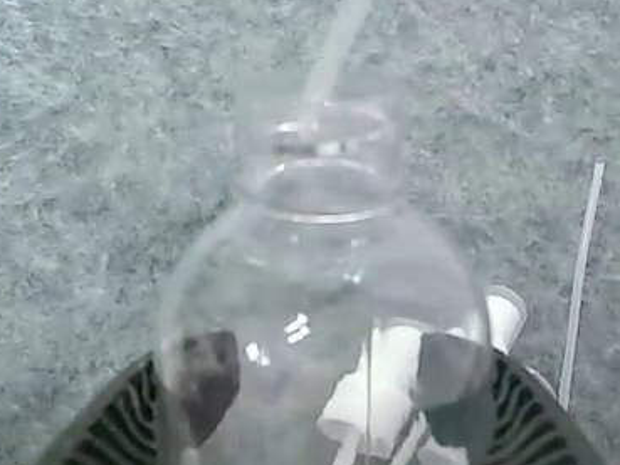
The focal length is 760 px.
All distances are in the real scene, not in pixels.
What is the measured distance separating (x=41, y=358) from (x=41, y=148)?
68mm

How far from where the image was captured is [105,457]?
10.1 centimetres

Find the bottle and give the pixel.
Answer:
[318,259]

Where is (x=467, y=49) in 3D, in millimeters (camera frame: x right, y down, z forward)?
(60, -69, 281)

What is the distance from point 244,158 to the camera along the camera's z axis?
235 mm

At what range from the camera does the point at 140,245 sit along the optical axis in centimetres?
23.3

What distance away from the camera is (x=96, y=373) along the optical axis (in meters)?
0.216

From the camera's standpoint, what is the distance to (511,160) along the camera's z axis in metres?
0.265

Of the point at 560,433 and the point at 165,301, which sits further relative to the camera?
the point at 165,301

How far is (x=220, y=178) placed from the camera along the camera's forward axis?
0.245 metres

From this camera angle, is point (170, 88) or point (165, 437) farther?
point (170, 88)

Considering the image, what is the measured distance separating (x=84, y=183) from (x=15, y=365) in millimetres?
58

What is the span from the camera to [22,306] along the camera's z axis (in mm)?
223

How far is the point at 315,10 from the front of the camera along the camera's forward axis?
27.7 cm

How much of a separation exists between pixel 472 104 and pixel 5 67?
0.520 feet

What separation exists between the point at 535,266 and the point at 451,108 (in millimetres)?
64

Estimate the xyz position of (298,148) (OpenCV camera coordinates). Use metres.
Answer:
(-0.004, -0.026, 0.230)
